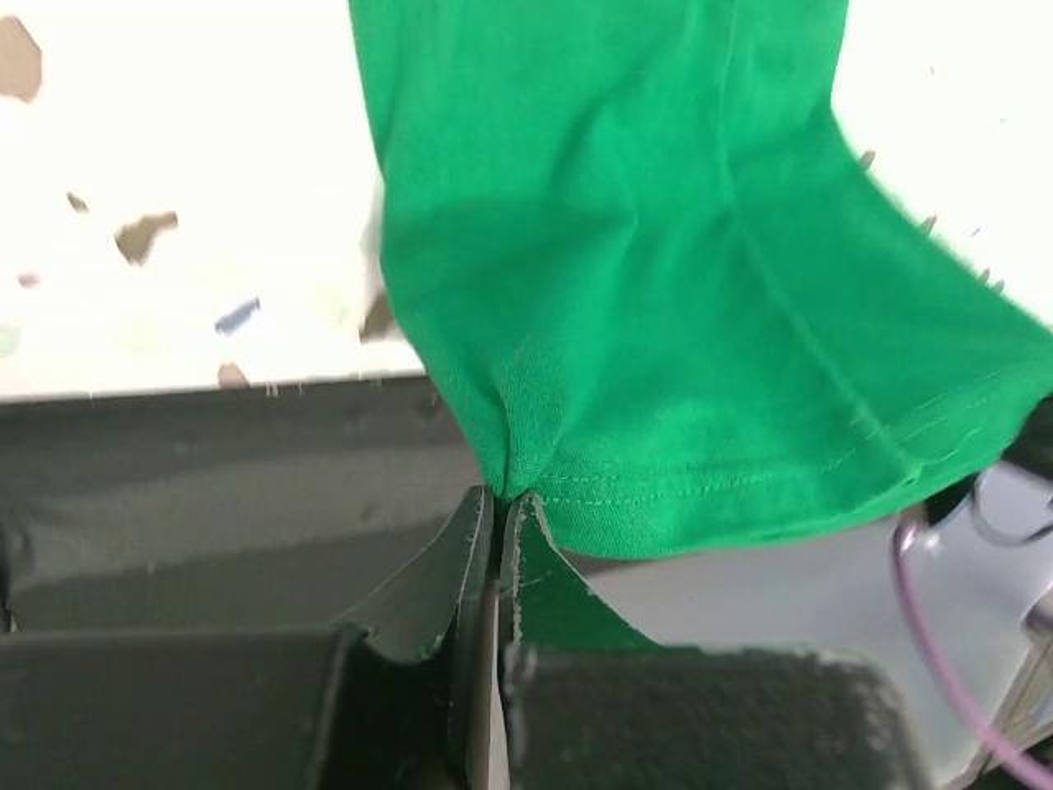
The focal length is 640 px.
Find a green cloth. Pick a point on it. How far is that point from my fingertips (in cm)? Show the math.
Where the fingertips would meet: pixel (501, 506), depth ~ 14.8 cm
Green cloth: pixel (681, 328), depth ~ 21.2 cm
Ahead = object depth - fingertip depth = 21.2 - 14.8 = 6.4 cm
Right of the fingertips ~ 5.6 cm
Down from the fingertips ~ -4.8 cm
Total distance = sqrt(ahead**2 + right**2 + down**2) = sqrt(6.4**2 + 5.6**2 + (-4.8)**2) = 9.8 cm
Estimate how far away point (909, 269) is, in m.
0.227
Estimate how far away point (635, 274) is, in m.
0.220
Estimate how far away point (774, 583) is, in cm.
39.3
